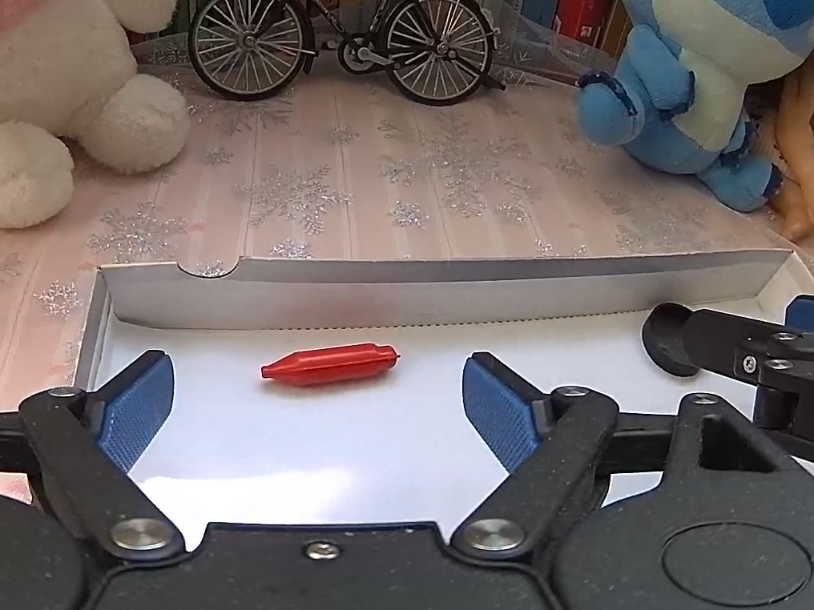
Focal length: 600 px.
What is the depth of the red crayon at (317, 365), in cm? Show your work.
True size ≈ 4.6 cm
Opposite edges: (261, 373), (398, 356)
Size in the image = sqrt((398 - 261)^2 + (373 - 356)^2) = 138 px
Distance = focal length * true size / size in the image = 600 * 4.6 / 138 = 20.0 cm
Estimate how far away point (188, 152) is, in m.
0.30
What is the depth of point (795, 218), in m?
0.27
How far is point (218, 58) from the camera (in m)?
0.33
